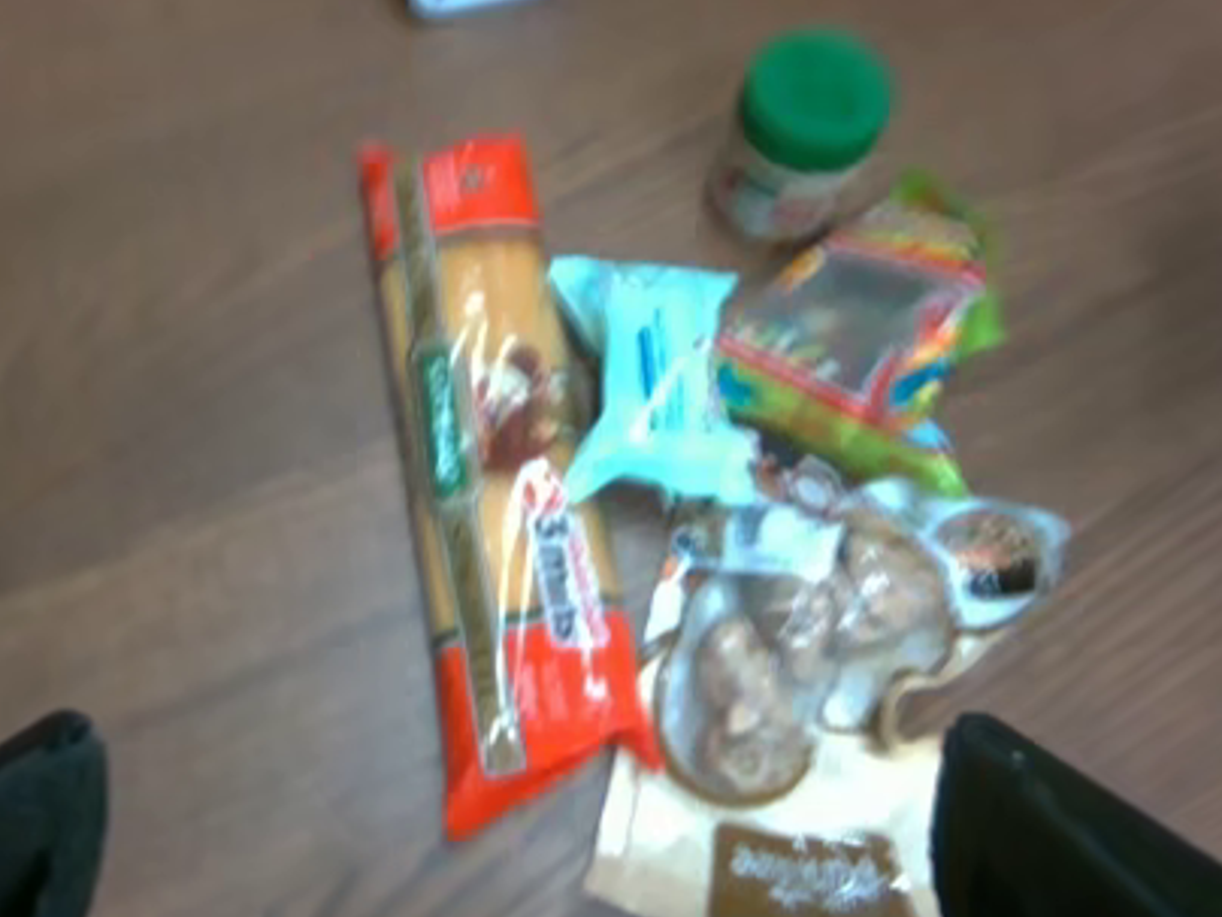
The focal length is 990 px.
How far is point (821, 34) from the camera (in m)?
0.444
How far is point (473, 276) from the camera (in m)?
0.445
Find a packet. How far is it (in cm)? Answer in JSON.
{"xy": [533, 631], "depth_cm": 38.1}
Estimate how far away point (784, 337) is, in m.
0.438
